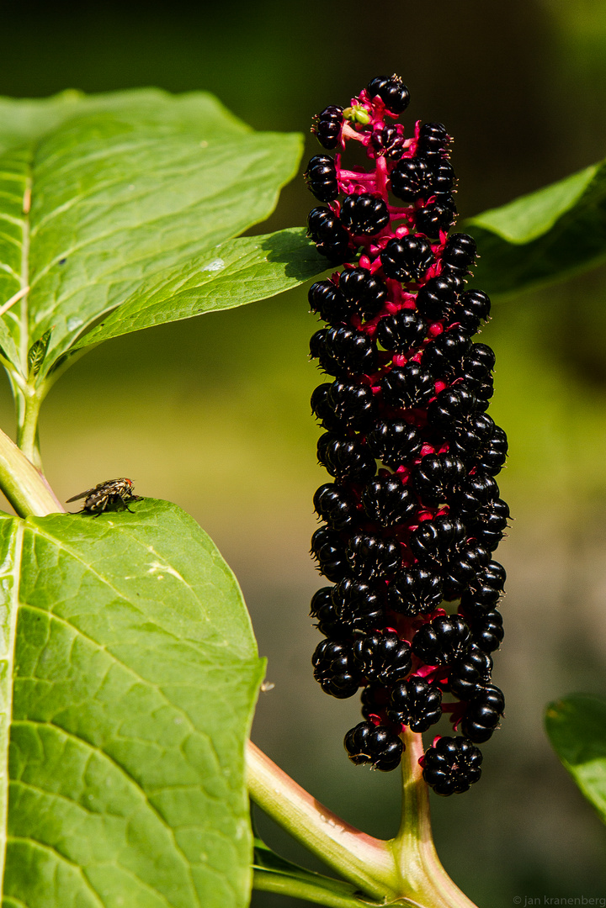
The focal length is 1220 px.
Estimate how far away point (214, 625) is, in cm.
14.4
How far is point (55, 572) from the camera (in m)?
0.15
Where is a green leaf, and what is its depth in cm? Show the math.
Location: (215, 282)
Endpoints: (72, 348), (315, 246)
Span in the image = √((315 - 72)² + (348 - 246)²) = 264 px
True span ≈ 3.6 cm
Distance = focal length × true span / span in the image = 1220 × 3.6 / 264 = 16.6 cm
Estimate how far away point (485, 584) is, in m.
0.16
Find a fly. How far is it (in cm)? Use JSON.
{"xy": [107, 496], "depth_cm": 16.2}
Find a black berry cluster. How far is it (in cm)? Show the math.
Location: (403, 446)
Endpoints: (381, 81), (436, 790)
Span in the image = √((436 - 381)² + (790 - 81)²) = 711 px
True span ≈ 9.1 cm
Distance = focal length × true span / span in the image = 1220 × 9.1 / 711 = 15.6 cm
